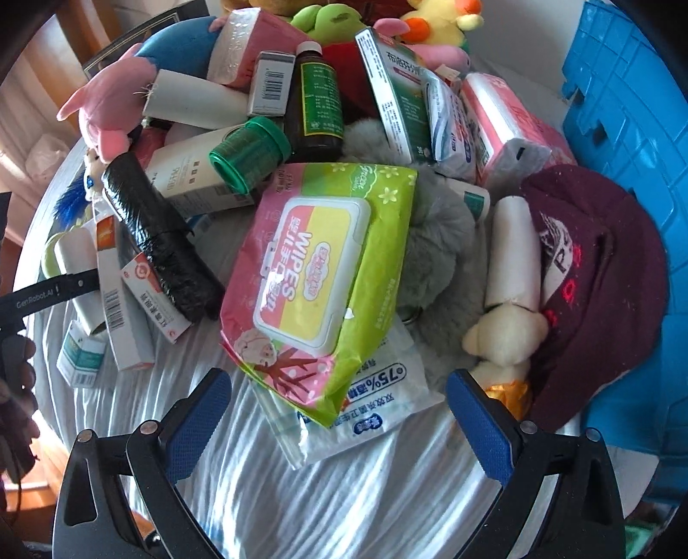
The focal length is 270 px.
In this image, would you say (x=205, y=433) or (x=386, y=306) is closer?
(x=205, y=433)

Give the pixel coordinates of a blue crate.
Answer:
[624,129]

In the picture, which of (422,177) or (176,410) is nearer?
(176,410)

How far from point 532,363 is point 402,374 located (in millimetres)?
105

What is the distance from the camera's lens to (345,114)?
0.709 ft

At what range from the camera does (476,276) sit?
7.32 inches

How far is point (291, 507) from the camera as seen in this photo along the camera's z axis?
154 mm

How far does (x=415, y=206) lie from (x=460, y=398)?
0.397 ft

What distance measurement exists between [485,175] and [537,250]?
8.3cm

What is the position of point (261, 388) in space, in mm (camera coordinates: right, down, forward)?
(-56, 69, 170)

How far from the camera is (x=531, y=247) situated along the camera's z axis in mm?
167

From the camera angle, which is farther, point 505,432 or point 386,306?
point 386,306

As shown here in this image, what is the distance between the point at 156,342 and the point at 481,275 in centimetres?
27.4

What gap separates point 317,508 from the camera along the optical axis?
6.25 inches

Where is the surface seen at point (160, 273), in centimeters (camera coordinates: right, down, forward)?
(-14.0, -1.3, 16.9)

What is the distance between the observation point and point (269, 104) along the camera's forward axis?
183 mm

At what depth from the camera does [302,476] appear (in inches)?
6.39

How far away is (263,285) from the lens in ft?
0.572
